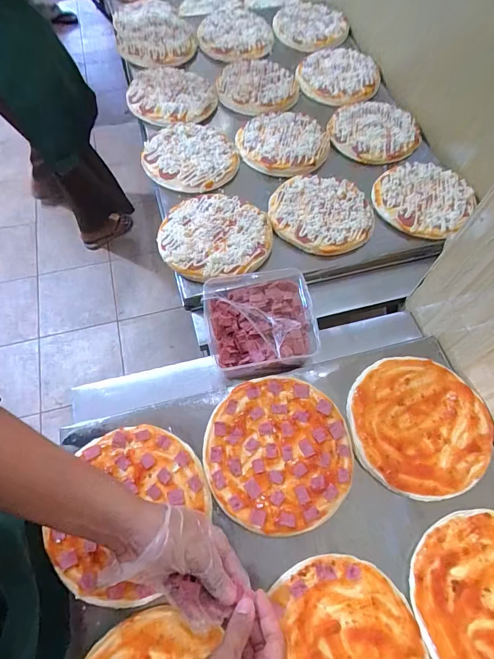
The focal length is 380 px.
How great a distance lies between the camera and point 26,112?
1.100m

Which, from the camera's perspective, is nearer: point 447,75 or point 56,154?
point 447,75

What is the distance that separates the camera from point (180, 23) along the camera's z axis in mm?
1042

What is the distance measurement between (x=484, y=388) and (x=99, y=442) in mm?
551

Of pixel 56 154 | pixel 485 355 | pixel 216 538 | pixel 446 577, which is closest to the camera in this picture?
pixel 216 538

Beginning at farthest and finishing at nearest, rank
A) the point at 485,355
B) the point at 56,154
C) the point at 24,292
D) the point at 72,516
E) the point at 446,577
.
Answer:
1. the point at 24,292
2. the point at 56,154
3. the point at 485,355
4. the point at 446,577
5. the point at 72,516

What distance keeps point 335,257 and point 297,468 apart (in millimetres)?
376

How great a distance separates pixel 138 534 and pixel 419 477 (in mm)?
372

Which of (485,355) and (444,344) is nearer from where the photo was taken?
(485,355)

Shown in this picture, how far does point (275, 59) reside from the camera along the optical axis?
3.337ft

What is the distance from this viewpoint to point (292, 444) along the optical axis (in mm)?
525

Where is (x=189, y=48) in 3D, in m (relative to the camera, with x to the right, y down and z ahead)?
(-0.155, -0.757, 1.013)

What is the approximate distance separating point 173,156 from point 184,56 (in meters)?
0.441

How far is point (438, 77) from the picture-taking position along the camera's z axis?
840 mm

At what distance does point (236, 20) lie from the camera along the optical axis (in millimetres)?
1051

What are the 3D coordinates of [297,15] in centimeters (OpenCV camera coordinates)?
(14.7, -92.0, 110.3)

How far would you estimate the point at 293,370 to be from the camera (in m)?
0.588

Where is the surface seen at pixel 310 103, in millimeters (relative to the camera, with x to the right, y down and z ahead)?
(153, -550, 914)

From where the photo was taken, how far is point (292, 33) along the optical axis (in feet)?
3.497

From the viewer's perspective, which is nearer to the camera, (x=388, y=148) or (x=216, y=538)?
(x=216, y=538)

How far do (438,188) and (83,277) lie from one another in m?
1.377

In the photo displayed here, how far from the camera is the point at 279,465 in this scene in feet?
1.684

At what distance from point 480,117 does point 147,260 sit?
1349 mm
